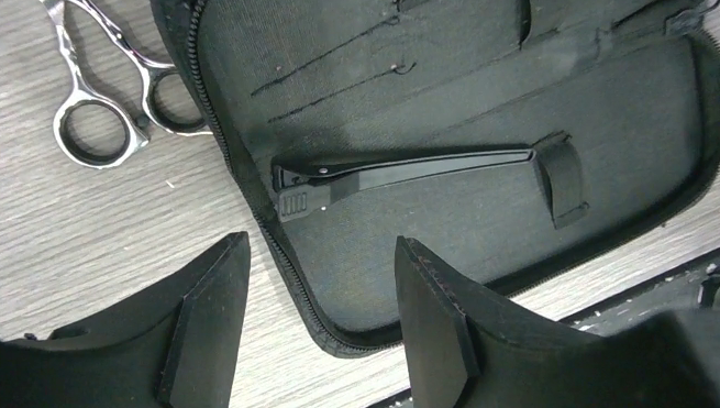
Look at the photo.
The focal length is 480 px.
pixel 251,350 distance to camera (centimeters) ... 23.0
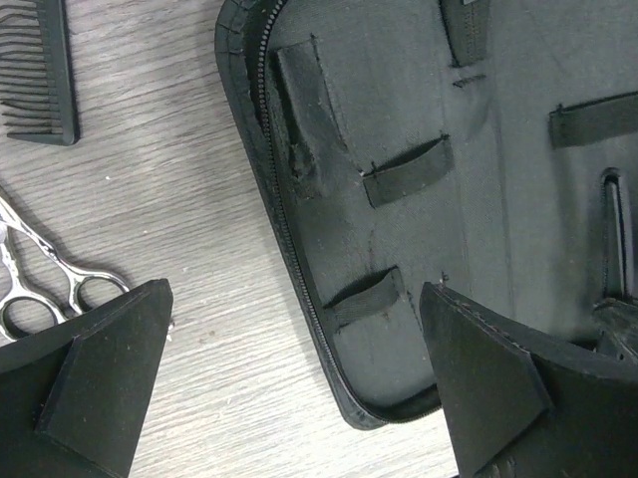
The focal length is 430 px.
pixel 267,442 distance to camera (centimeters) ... 23.8
